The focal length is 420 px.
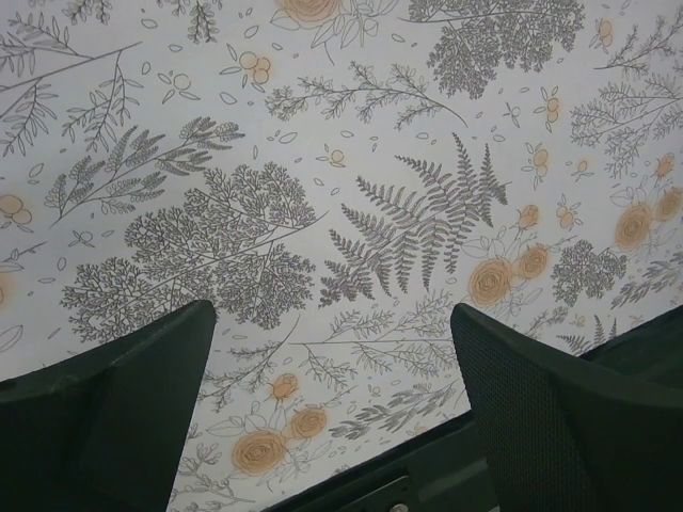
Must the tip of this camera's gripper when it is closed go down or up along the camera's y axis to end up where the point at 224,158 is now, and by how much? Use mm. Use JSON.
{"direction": "up", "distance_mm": 75}

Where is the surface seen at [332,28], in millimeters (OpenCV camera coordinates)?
(0, -129, 231)

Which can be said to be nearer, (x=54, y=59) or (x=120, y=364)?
(x=120, y=364)

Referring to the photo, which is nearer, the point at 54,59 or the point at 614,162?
the point at 54,59

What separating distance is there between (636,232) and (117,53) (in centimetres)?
40.8

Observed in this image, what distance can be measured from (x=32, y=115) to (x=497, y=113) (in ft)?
0.888

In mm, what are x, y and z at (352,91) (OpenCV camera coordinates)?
(12, -99, 245)

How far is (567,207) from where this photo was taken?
326mm

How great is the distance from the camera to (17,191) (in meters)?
0.208

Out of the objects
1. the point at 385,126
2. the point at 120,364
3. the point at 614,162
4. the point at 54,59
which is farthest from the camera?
the point at 614,162

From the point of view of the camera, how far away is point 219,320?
264 millimetres

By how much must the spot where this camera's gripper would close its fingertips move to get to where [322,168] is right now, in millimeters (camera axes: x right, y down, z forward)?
(-5, -74, 105)

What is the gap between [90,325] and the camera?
240mm

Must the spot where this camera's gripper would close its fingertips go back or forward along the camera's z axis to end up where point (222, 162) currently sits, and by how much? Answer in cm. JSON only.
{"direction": "forward", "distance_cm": 8.6}

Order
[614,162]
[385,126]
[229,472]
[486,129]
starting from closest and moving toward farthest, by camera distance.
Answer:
[385,126] < [486,129] < [229,472] < [614,162]

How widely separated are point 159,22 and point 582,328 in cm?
39.8

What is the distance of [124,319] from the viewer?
0.803 ft

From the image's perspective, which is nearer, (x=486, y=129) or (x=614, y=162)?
(x=486, y=129)

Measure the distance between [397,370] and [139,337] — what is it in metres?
0.248

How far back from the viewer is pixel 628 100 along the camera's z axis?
312 mm

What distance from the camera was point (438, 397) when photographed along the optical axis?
1.133 feet

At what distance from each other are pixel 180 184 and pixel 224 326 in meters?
0.093

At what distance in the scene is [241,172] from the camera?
0.787ft

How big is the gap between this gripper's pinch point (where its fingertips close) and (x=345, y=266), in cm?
13.1

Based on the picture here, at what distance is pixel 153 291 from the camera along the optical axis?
0.804ft

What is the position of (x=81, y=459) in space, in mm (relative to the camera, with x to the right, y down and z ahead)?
(-45, 35, 73)

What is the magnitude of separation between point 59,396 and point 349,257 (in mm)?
220
